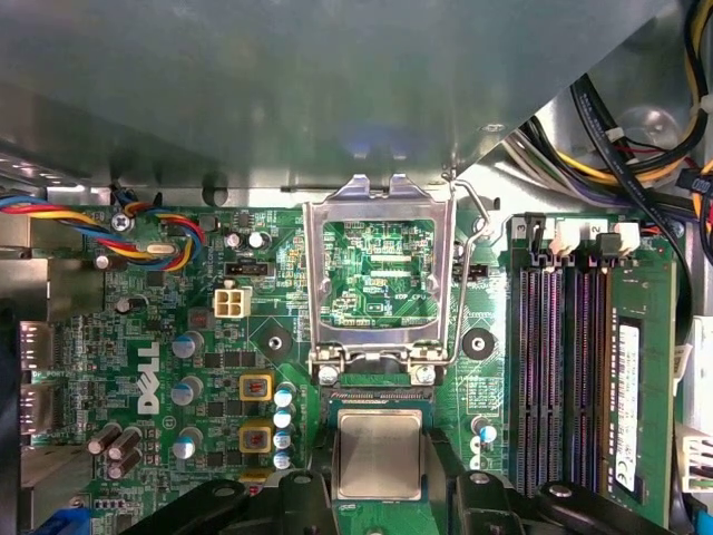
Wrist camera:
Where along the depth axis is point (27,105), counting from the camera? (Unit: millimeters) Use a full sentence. The distance between the lens and point (27,105) is 85 millimeters.
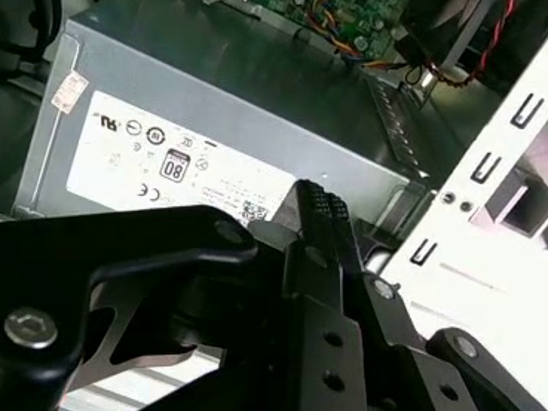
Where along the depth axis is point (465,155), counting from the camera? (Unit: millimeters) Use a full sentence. The distance between the lens and point (465,155) is 198 millimeters.
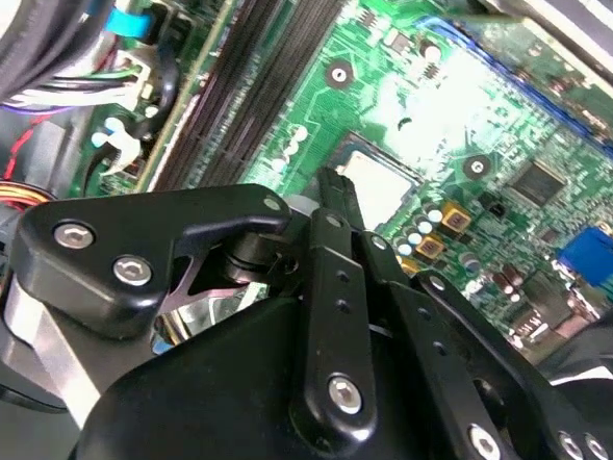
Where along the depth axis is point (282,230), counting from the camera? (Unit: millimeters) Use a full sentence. The distance between the lens and point (282,230) is 113 millimeters.
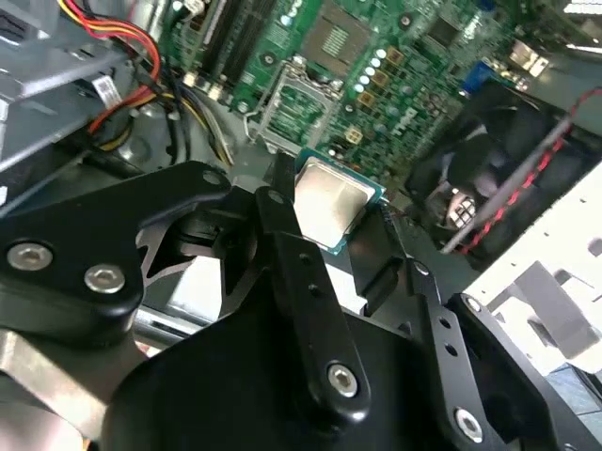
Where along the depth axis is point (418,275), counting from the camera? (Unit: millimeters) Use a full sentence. The distance between the lens and point (418,275) is 114 millimeters.
